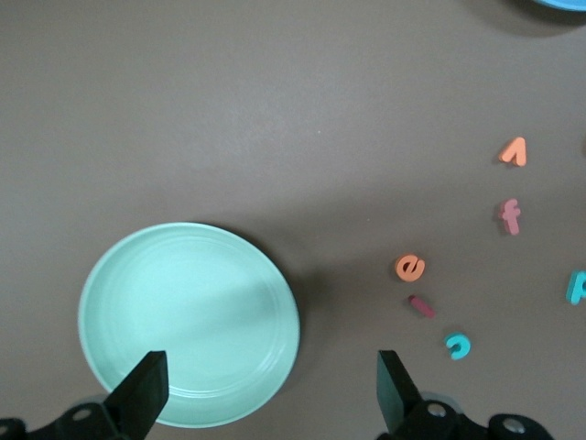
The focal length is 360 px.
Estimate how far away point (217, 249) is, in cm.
32.2
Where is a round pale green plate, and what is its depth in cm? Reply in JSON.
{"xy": [188, 291], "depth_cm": 33.2}
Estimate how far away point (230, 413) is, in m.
0.335
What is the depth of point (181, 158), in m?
0.321
